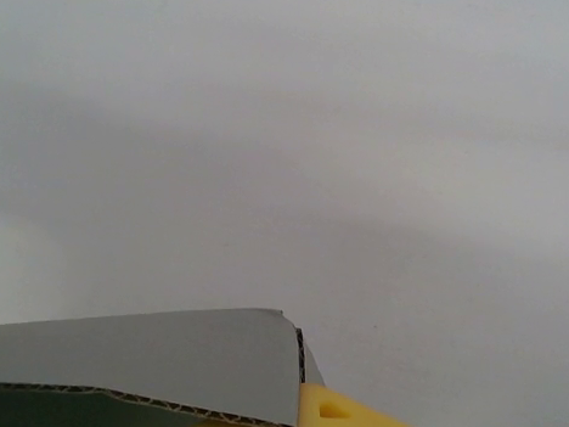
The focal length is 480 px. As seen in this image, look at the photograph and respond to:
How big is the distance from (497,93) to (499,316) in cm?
12.0

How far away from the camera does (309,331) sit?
0.665ft

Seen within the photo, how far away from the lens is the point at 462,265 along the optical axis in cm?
20.8

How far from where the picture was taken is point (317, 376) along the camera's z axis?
0.633 ft

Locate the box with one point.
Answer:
[135, 353]

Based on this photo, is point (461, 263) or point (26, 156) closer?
point (461, 263)

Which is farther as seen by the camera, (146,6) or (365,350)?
(146,6)

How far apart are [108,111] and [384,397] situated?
21.2 cm

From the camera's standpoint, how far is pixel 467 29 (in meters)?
0.271

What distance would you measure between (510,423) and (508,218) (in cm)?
8.9

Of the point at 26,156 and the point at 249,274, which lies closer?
the point at 249,274

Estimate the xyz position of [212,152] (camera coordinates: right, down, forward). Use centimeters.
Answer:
(-3.8, -3.2, 25.2)

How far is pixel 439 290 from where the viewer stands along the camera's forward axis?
205 mm

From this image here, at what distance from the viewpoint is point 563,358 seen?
186 millimetres

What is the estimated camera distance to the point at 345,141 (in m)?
0.246

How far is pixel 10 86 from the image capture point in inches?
11.52

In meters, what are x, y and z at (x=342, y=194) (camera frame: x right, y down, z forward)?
(0.028, -0.009, 0.232)
